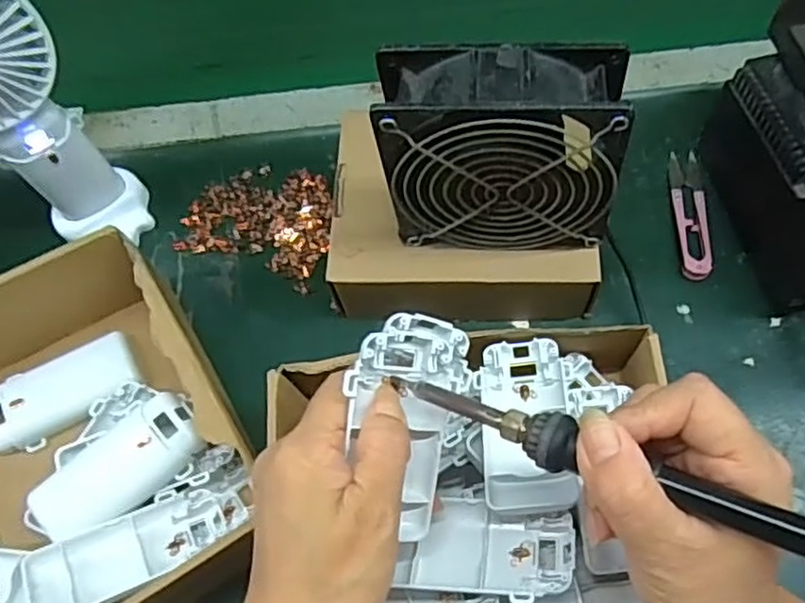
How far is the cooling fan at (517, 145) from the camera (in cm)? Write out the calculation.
Endpoints: (369, 120), (634, 120)
True size ≈ 14.0 cm
Size in the image = 634 - 369 = 265 px
Focal length ≈ 680 px
Depth = focal length · true size / size in the image = 680 · 14.0 / 265 = 35.9 cm
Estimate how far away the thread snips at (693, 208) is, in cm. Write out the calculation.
Endpoints: (682, 157), (698, 282)
True size ≈ 8.8 cm
Size in the image = √((698 - 682)² + (282 - 157)²) = 126 px
Depth = focal length · true size / size in the image = 680 · 8.8 / 126 = 47.5 cm
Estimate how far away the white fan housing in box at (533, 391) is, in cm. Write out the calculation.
Endpoints: (519, 341), (536, 514)
True size ≈ 9.1 cm
Size in the image = √((536 - 519)² + (514 - 341)²) = 174 px
Depth = focal length · true size / size in the image = 680 · 9.1 / 174 = 35.6 cm
